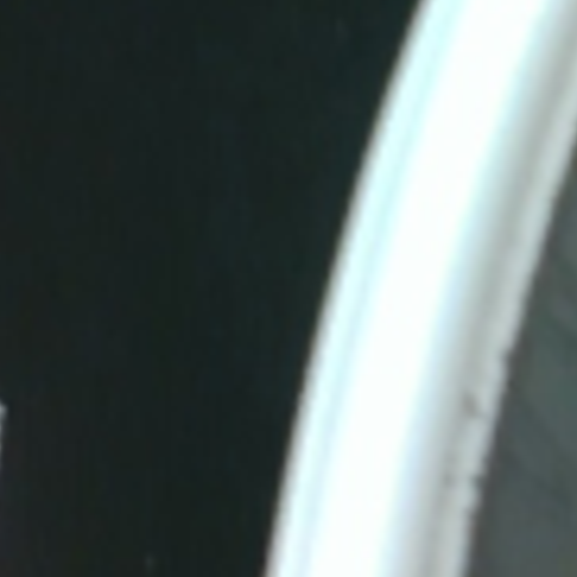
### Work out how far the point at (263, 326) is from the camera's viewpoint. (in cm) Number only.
33.7

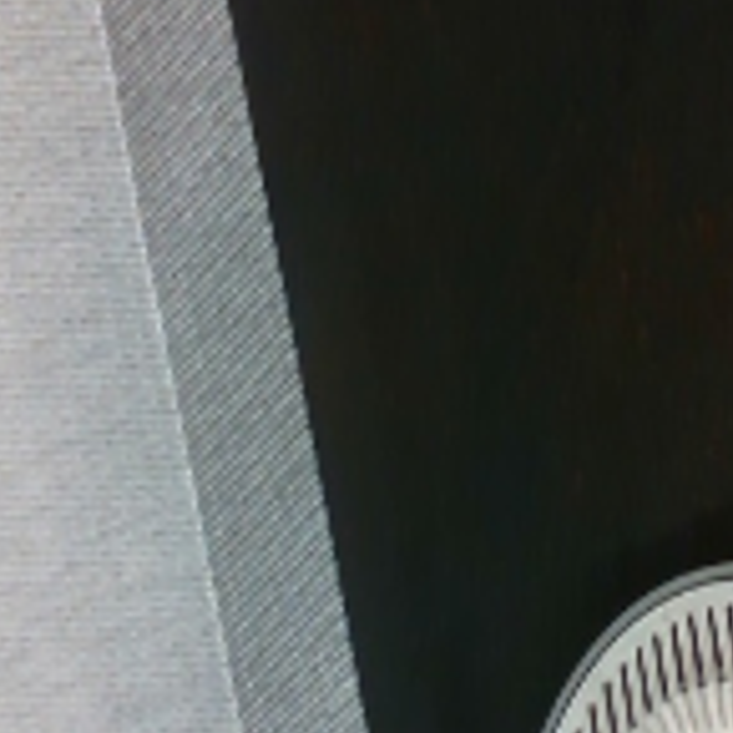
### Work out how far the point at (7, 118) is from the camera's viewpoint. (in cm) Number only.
42.9

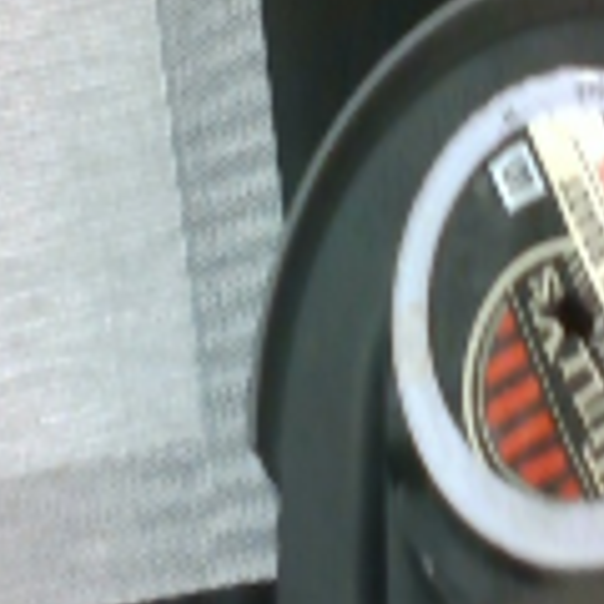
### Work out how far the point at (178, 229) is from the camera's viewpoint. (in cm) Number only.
48.5

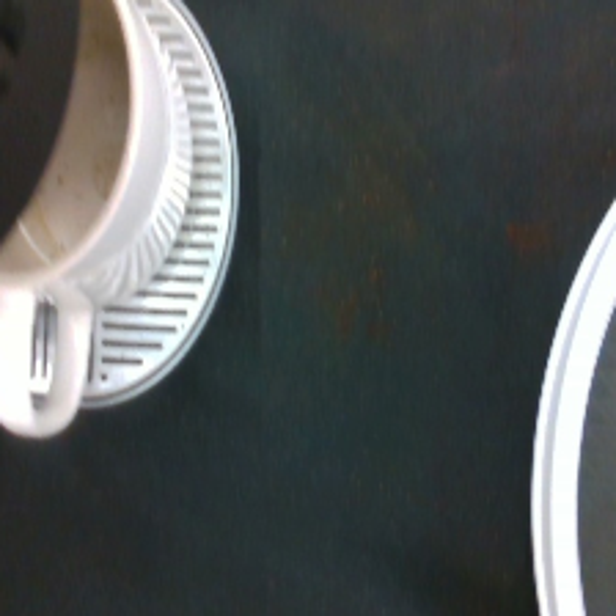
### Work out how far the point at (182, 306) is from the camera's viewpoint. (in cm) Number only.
33.7

